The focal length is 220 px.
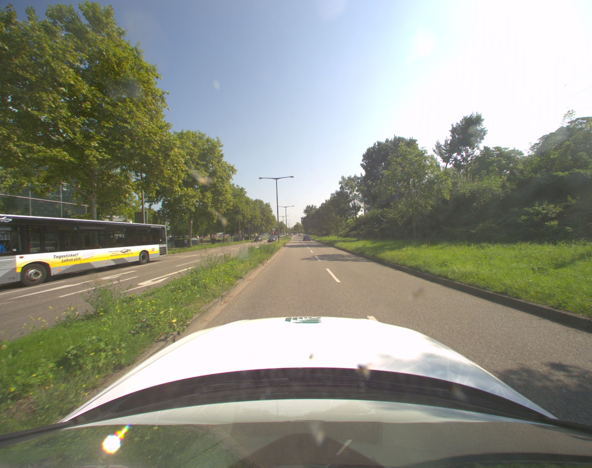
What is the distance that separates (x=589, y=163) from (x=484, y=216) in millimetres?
5024

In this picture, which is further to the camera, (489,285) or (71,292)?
(71,292)

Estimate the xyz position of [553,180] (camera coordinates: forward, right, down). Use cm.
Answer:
(1198, 1370, -280)

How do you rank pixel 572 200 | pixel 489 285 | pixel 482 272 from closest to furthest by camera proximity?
pixel 489 285
pixel 482 272
pixel 572 200

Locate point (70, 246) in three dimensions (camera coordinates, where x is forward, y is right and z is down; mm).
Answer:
(10773, -11188, 678)

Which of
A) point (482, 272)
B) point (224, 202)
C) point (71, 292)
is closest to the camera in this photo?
point (482, 272)

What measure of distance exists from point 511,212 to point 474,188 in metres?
4.05

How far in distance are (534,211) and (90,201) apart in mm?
29637

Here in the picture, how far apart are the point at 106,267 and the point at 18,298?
5361 mm

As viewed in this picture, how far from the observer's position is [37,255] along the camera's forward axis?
8.60m

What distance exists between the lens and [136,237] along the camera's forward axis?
16.3 m

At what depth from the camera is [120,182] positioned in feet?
62.7

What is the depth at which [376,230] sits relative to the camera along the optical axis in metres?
28.4

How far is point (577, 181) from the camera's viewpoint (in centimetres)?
1140

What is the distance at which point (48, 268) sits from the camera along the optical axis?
29.9 feet

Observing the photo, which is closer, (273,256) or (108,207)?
(273,256)

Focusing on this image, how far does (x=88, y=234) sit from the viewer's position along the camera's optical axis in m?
11.6

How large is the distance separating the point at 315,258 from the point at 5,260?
1297 cm

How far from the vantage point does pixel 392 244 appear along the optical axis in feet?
64.6

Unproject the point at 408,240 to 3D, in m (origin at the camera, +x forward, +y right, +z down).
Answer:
(20.14, 9.88, 0.67)

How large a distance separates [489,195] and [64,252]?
2574 cm

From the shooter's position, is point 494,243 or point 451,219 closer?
point 494,243

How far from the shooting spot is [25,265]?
8.18 m
